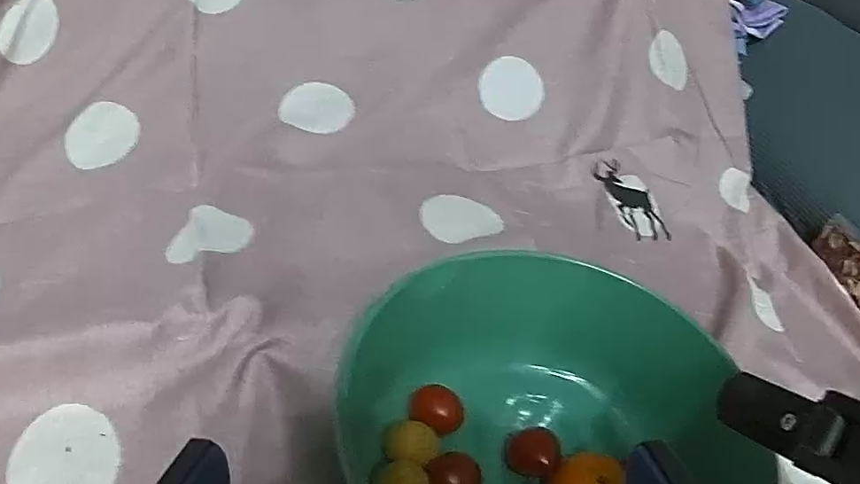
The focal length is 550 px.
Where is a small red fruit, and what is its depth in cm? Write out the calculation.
Pixel: (531, 453)
Edge pixels: (505, 452), (560, 452)
Size in pixels = 560 - 505 = 55 px
Actual size ≈ 2.8 cm
Depth = focal length × actual size / size in pixels = 550 × 2.8 / 55 = 28.0 cm
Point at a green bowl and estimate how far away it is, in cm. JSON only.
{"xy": [537, 340], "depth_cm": 30.8}
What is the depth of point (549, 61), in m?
0.52
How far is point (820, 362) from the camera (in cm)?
43.0
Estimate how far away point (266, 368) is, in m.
0.26
